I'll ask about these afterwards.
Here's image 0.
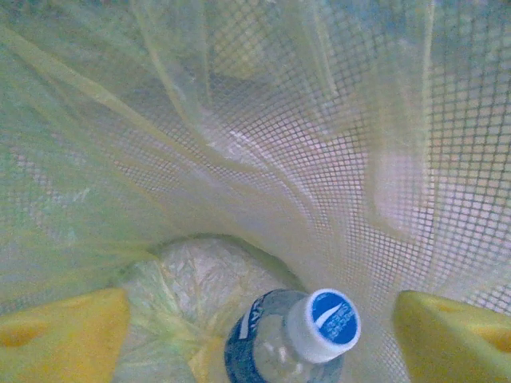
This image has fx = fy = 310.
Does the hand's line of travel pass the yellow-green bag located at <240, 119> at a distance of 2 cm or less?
no
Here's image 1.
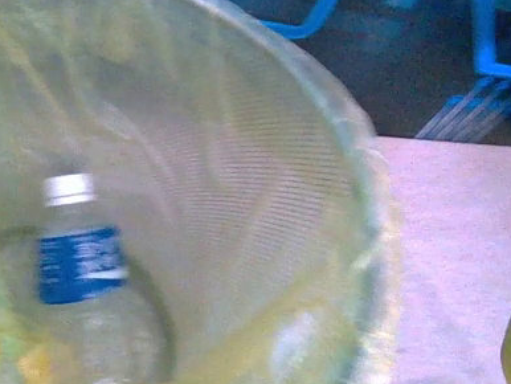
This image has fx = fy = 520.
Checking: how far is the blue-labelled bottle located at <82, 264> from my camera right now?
39.6 cm
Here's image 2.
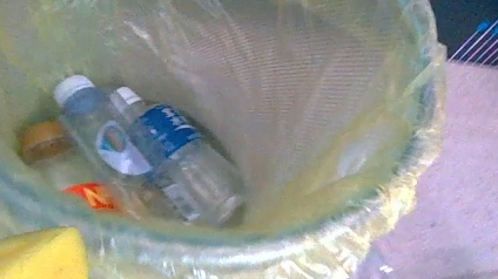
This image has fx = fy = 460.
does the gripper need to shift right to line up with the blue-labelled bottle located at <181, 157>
no
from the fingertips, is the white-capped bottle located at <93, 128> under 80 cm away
yes
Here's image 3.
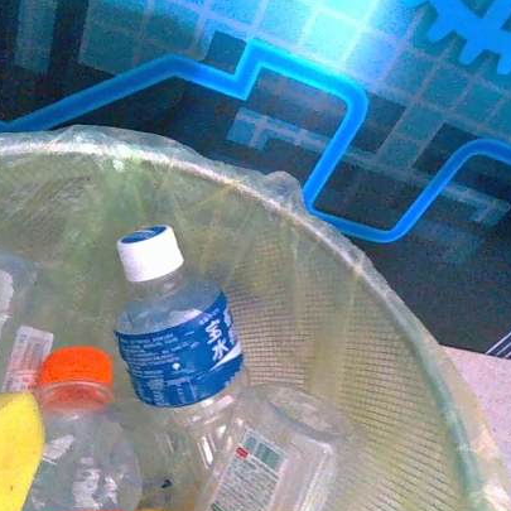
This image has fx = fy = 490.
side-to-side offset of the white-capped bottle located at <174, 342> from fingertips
left by 5.4 cm
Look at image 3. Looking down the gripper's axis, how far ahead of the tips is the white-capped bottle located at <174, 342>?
12.8 cm
